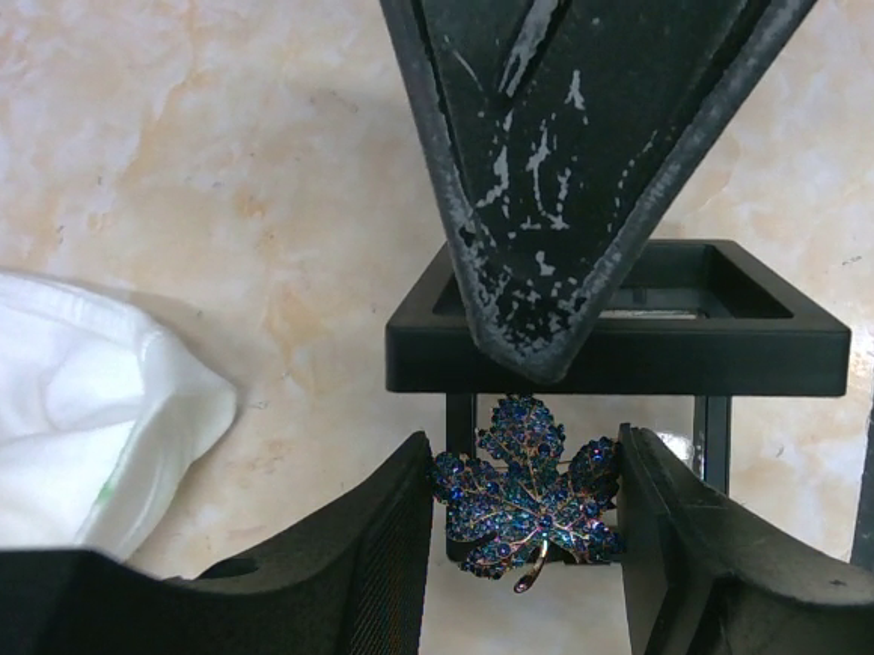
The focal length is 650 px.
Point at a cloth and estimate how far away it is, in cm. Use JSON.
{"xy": [56, 405], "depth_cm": 20.0}
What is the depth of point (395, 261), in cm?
21.1
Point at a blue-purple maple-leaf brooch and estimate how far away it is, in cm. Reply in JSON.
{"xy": [522, 508], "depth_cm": 13.1}
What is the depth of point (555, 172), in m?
0.079
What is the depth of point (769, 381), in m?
0.097
